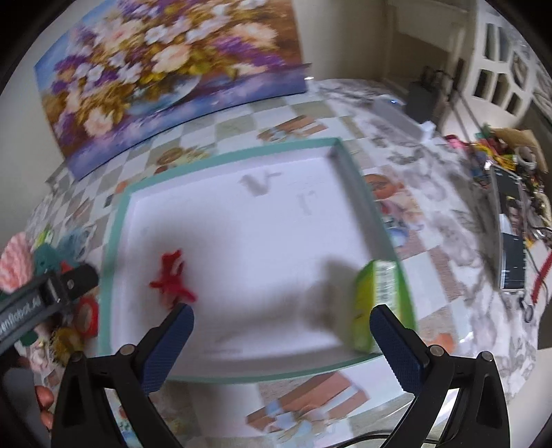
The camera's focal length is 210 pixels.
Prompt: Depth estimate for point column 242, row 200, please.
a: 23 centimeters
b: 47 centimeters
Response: a: 23 centimeters

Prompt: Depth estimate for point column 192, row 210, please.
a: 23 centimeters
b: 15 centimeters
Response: a: 23 centimeters

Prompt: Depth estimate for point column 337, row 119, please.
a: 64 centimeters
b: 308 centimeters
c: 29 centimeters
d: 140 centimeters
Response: c: 29 centimeters

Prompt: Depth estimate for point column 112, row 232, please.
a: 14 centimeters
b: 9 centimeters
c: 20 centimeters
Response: c: 20 centimeters

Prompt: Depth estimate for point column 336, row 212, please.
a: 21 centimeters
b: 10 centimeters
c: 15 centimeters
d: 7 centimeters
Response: a: 21 centimeters

